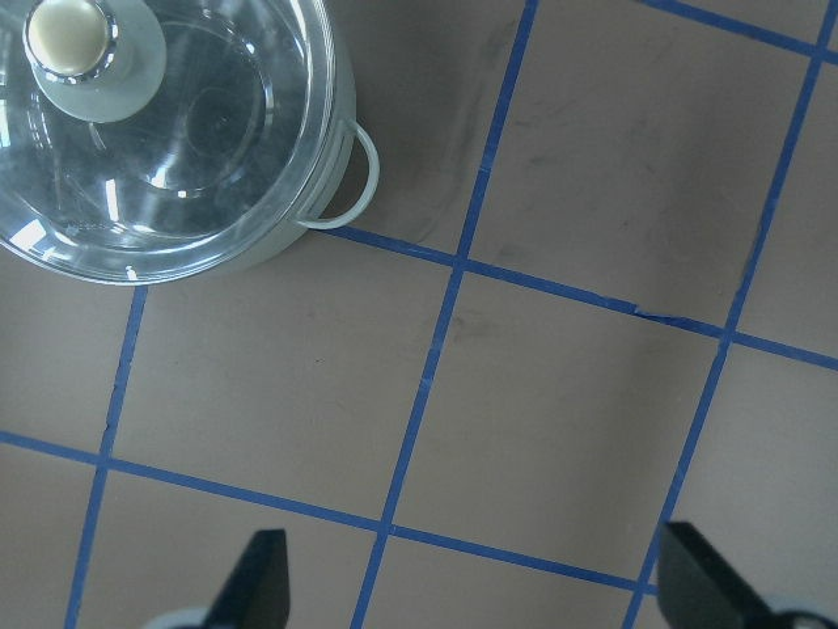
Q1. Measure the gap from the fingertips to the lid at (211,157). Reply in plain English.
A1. The lid at (211,157) sits 13.1in from the gripper's fingertips.

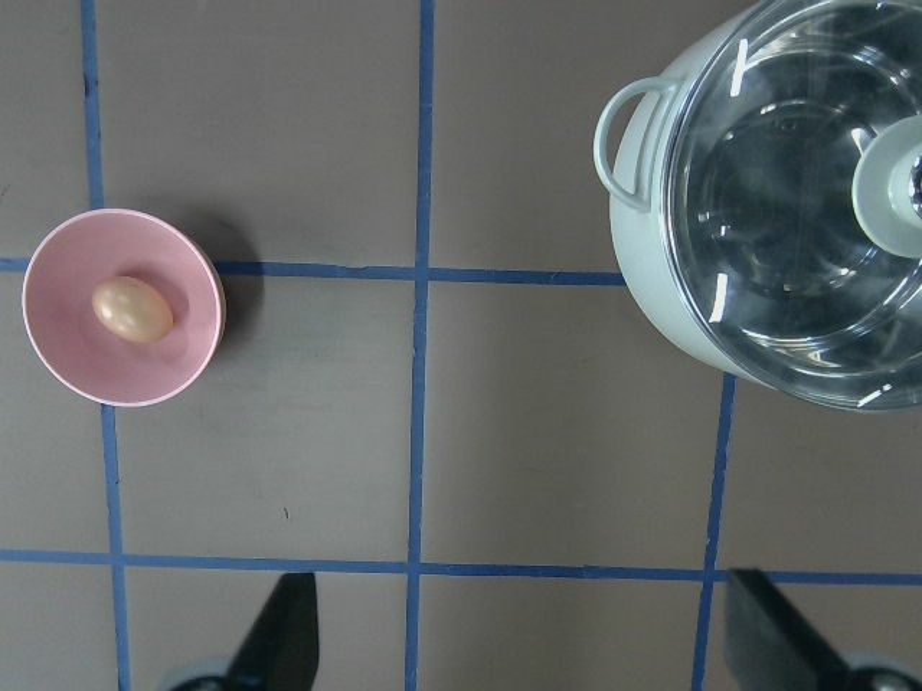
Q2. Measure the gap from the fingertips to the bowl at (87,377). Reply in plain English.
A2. The bowl at (87,377) sits 16.3in from the gripper's fingertips.

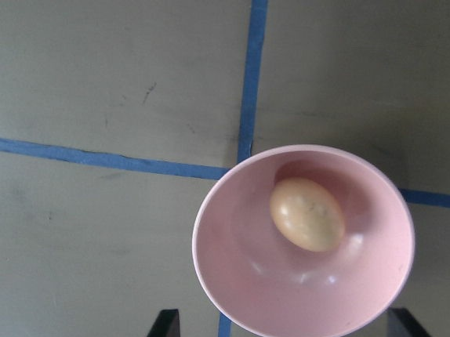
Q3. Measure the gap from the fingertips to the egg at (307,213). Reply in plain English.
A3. The egg at (307,213) sits 3.6in from the gripper's fingertips.

